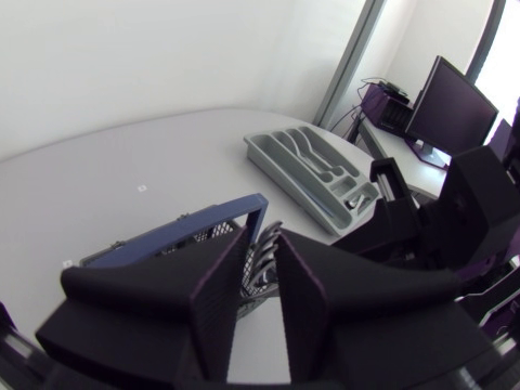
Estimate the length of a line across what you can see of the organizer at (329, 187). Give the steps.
Real size: about 35.4 cm
Edges: (268, 131), (361, 217)
Size in the image = sqrt((361 - 268)^2 + (217 - 131)^2) = 127 px
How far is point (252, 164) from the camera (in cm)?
66.9
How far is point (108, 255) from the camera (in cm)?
16.1
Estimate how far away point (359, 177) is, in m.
0.703
